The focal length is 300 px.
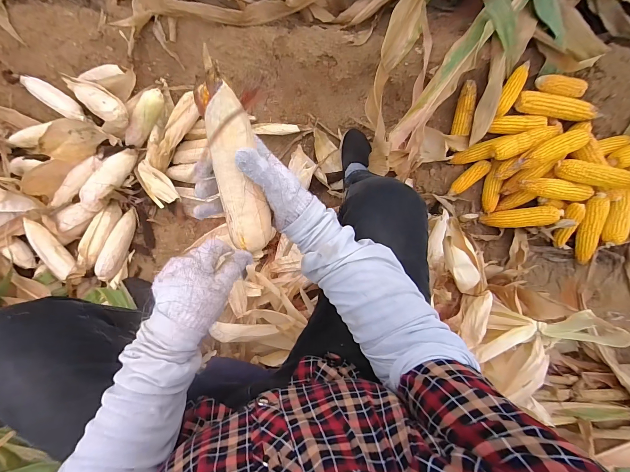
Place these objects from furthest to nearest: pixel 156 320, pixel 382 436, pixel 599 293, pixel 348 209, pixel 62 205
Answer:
pixel 599 293 > pixel 62 205 > pixel 348 209 > pixel 156 320 > pixel 382 436

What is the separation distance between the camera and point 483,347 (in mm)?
573

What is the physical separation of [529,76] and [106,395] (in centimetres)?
114.9

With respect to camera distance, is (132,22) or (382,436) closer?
(382,436)

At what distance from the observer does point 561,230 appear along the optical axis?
0.875 metres

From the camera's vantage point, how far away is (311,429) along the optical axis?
0.283m

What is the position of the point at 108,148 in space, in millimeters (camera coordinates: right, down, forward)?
(-572, -242, 837)

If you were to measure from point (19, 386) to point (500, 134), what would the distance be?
3.718 feet

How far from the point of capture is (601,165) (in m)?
0.814

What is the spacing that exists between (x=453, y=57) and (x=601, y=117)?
19.49 inches

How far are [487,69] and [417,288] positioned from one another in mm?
765

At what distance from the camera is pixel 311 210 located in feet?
1.260

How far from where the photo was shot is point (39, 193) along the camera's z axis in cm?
78.1

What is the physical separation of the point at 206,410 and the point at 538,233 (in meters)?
0.979

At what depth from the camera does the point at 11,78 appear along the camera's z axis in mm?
826

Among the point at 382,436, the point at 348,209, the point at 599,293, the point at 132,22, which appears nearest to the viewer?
the point at 382,436

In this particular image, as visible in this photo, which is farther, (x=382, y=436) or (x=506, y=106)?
(x=506, y=106)

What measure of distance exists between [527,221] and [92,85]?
1.267m

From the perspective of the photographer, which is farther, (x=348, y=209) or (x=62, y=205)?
(x=62, y=205)

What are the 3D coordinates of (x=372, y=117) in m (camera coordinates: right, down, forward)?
(0.148, -0.307, 0.784)

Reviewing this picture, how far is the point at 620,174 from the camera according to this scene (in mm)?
768

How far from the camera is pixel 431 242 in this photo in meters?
0.790

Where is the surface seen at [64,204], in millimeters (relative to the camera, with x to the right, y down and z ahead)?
(-679, -86, 820)
